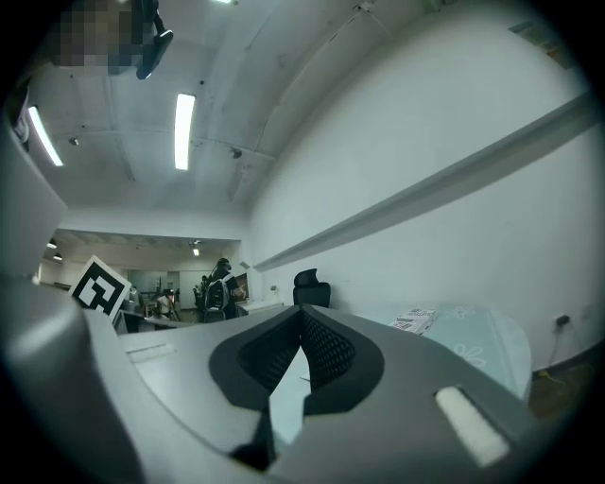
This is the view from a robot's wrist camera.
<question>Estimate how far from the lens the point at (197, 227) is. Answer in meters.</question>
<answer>2.637 meters</answer>
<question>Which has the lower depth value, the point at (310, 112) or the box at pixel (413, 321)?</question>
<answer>the box at pixel (413, 321)</answer>
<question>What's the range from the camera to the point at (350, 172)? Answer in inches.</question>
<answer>42.3 inches</answer>
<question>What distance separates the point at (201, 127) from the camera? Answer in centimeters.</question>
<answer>135.8 centimeters</answer>
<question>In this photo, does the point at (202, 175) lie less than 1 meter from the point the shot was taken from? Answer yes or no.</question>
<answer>no</answer>
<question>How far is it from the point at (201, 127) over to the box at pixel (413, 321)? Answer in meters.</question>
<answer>2.708 meters</answer>
